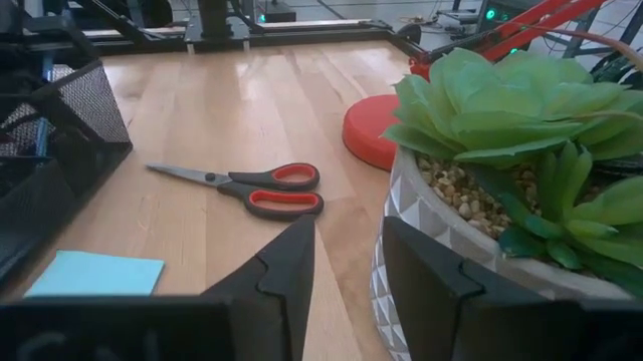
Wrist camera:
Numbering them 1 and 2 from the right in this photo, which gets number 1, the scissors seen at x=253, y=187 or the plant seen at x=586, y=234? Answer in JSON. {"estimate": "the plant"}
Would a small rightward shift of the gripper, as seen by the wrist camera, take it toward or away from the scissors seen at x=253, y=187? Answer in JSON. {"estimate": "away from"}
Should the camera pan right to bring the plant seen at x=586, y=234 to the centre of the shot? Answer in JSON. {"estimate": "yes"}
